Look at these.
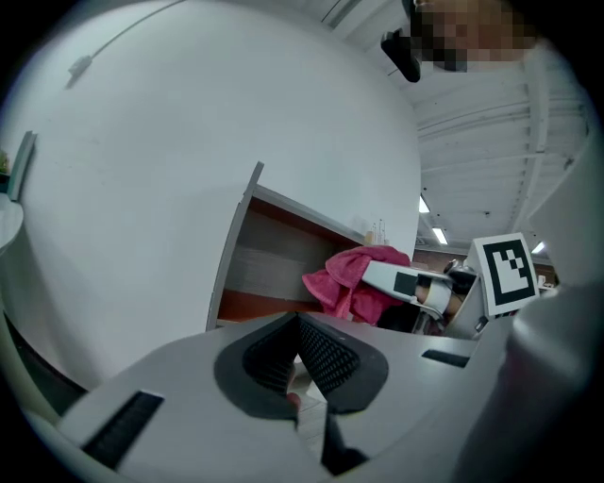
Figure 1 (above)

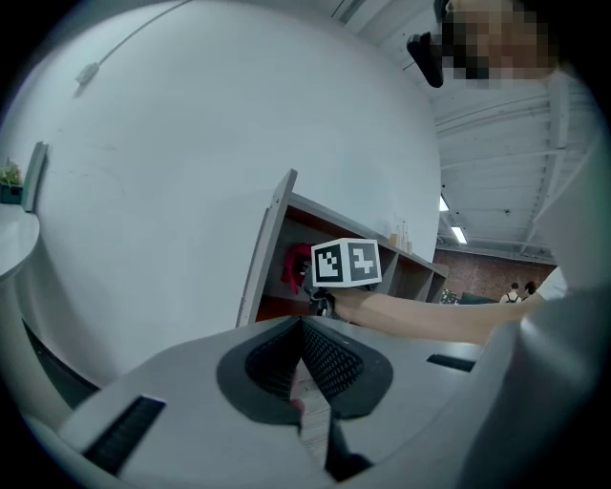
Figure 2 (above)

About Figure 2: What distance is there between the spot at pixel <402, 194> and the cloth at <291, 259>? roughly 56.7 centimeters
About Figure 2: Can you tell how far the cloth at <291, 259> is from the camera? The depth is 32.3 centimeters.
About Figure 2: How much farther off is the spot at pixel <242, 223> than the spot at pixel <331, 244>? 11.8 centimeters more distance.
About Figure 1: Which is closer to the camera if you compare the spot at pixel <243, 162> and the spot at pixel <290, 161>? The spot at pixel <243, 162>, it seems.
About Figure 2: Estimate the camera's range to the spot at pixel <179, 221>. Approximately 26.0 centimeters.
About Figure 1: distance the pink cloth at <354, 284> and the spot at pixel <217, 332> ~13.5 centimeters
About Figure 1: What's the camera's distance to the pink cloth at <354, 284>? 14.8 centimeters.
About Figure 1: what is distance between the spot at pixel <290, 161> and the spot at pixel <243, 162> I'd say 12.8 centimeters.
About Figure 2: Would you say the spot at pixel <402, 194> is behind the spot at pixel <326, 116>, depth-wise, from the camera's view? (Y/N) Y
